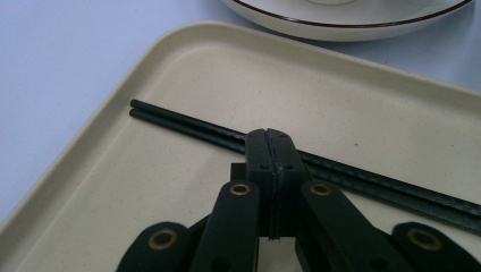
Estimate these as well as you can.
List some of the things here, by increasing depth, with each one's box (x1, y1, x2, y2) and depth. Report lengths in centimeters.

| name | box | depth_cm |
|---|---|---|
| black chopstick | [130, 100, 481, 235] | 9.8 |
| beige tray | [0, 23, 481, 272] | 11.5 |

